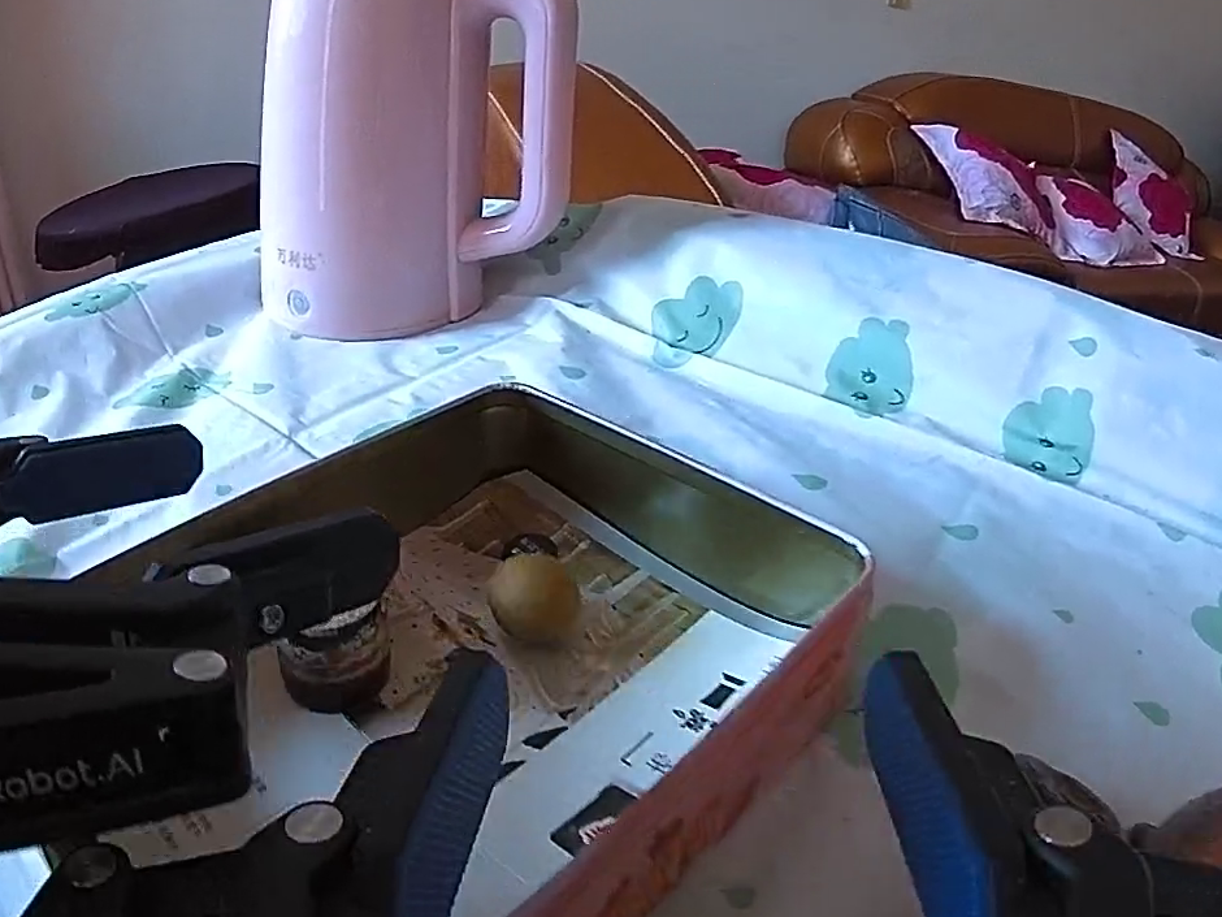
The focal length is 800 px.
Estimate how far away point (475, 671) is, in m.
0.108
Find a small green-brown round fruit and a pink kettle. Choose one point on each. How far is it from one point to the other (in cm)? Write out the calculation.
Small green-brown round fruit: at (531, 588), depth ≈ 22.5 cm
Pink kettle: at (380, 236), depth ≈ 39.0 cm
Offset across the image ≈ 19.4 cm
Depth offset = 39.0 - 22.5 = 16.5 cm
Straight-line distance = √(offset across the image² + depth offset²) = √(19.4² + 16.5²) = 25.5 cm
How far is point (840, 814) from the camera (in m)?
0.185
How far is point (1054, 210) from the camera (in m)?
2.147
